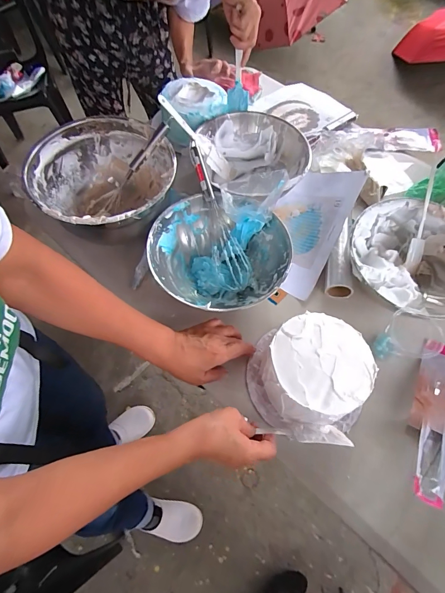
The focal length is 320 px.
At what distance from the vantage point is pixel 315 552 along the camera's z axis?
1.081 m

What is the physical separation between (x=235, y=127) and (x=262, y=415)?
0.626 meters

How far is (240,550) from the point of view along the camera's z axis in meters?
1.072

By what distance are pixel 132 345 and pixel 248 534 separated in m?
0.998

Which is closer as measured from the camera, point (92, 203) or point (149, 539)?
point (92, 203)

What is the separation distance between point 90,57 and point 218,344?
1007mm

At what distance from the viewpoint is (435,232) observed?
0.644m

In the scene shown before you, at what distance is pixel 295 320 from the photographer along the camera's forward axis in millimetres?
516

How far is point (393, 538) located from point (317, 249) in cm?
48.2

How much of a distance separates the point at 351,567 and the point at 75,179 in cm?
136.7

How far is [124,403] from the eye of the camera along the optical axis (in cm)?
126.3

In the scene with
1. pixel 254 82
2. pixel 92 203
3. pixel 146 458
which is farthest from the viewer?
pixel 254 82

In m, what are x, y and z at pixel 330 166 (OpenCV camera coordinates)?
(0.265, -0.318, 0.793)

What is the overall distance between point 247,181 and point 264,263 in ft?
0.510

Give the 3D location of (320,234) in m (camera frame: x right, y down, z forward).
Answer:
(0.205, -0.129, 0.676)

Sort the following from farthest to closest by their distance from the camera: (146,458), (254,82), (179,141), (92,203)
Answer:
(254,82) > (179,141) > (92,203) > (146,458)

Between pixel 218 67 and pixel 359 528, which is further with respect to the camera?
pixel 218 67

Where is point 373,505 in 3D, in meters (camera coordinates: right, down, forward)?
(0.221, 0.307, 0.476)

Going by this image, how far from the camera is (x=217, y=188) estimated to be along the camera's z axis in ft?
2.032

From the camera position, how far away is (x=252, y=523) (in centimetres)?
110.8

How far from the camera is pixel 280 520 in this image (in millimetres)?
1108

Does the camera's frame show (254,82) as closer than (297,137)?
No

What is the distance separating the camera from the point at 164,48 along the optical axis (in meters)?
1.083
